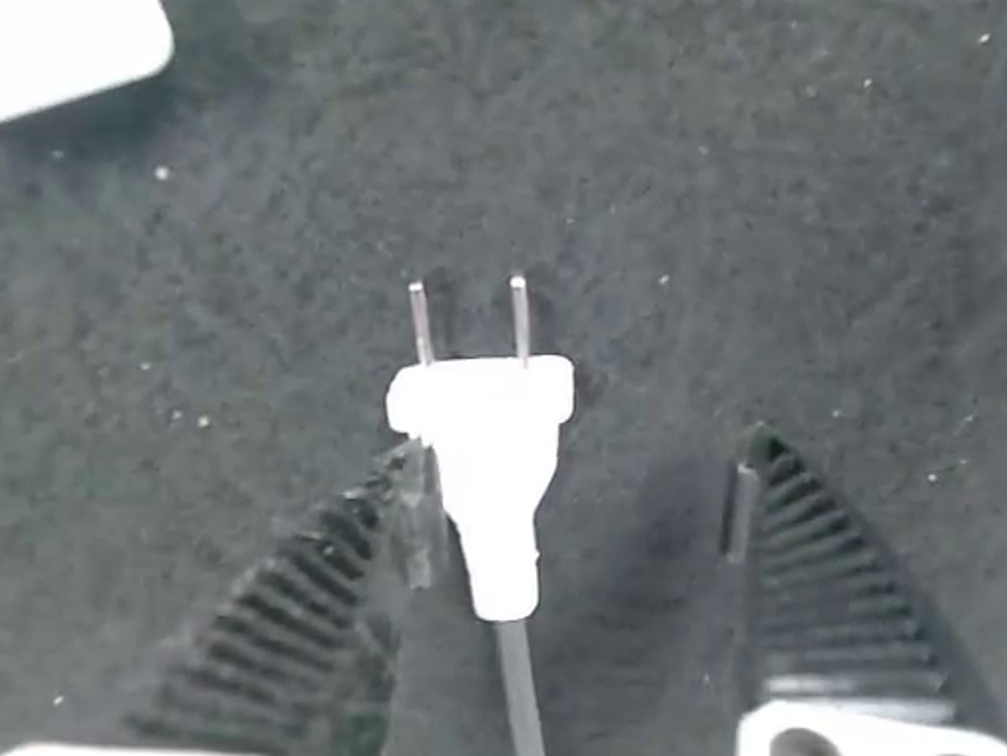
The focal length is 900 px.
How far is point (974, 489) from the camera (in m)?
0.150
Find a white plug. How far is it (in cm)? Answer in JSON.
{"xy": [487, 415], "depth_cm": 11.7}
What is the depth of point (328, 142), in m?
0.113
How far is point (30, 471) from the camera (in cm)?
12.0
